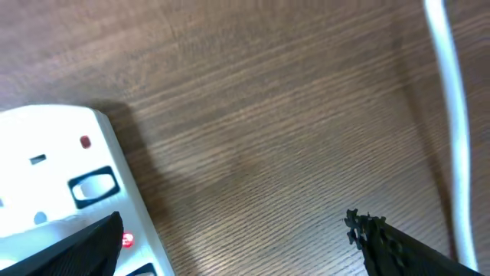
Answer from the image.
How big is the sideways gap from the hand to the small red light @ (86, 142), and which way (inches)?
left by 3.2 inches
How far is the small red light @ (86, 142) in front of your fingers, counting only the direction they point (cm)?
4.3 centimeters
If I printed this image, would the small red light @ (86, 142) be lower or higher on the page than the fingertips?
higher
